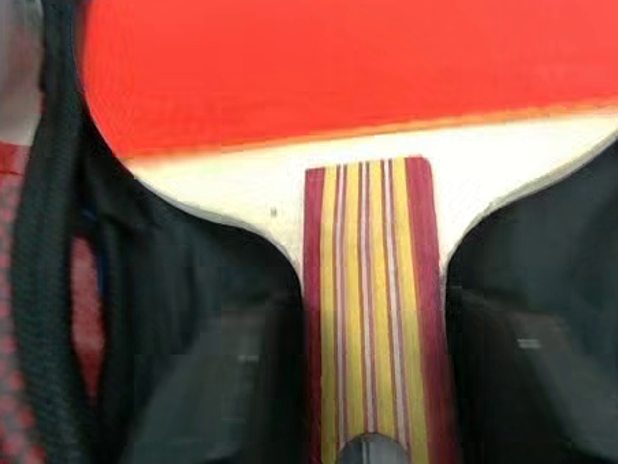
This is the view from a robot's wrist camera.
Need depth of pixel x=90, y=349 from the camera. 10.4 cm or so.
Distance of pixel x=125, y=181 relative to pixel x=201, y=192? I'd say 2.8 cm.
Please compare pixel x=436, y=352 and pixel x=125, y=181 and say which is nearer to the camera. That's pixel x=436, y=352.
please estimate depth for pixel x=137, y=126 That's 11.4 cm.
